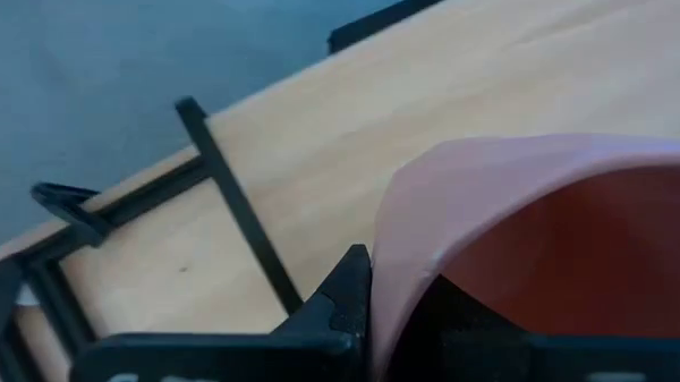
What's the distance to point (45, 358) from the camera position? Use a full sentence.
The distance between the lens and point (45, 358) is 13.1 inches.
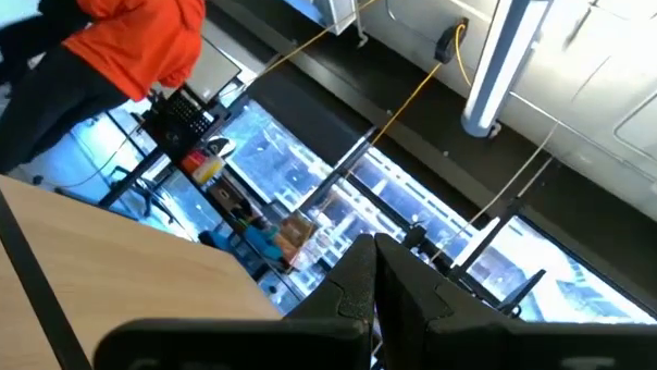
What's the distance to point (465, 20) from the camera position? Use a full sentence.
The distance between the lens and point (465, 20) is 103.2 inches.
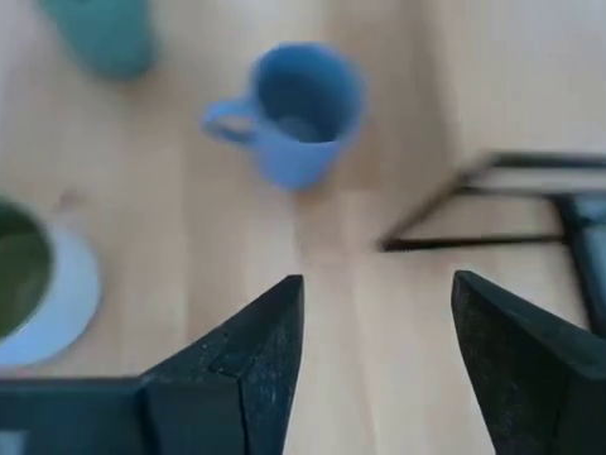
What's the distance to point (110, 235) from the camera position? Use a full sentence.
The distance between the lens and point (110, 235) is 13.4 inches.
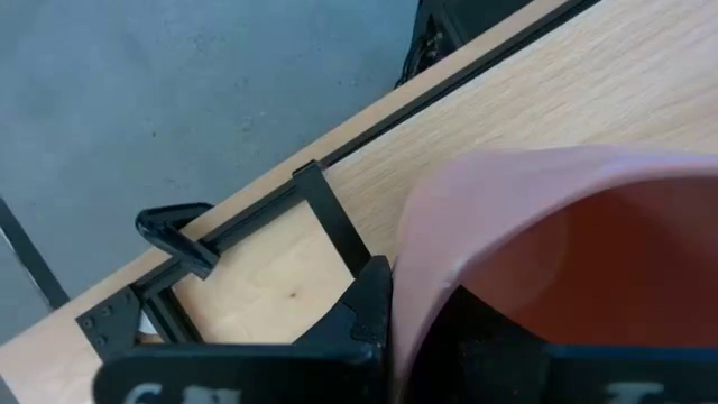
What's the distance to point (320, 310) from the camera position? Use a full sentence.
The distance between the lens and point (320, 310) is 13.0 inches.
